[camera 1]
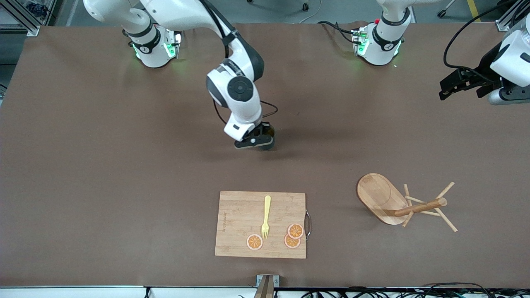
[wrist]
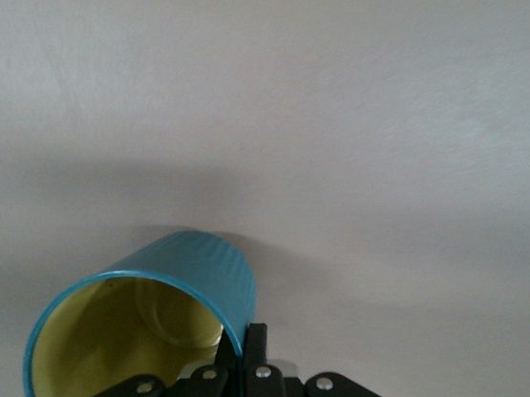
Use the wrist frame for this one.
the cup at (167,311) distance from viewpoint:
21.4cm
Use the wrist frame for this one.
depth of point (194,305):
21.6cm
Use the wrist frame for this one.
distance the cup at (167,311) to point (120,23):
17.0cm
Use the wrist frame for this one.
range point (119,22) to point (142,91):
4.1cm
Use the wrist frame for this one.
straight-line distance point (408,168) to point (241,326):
14.3cm
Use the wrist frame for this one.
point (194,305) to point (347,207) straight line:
10.9cm
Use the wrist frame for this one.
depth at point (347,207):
22.9cm
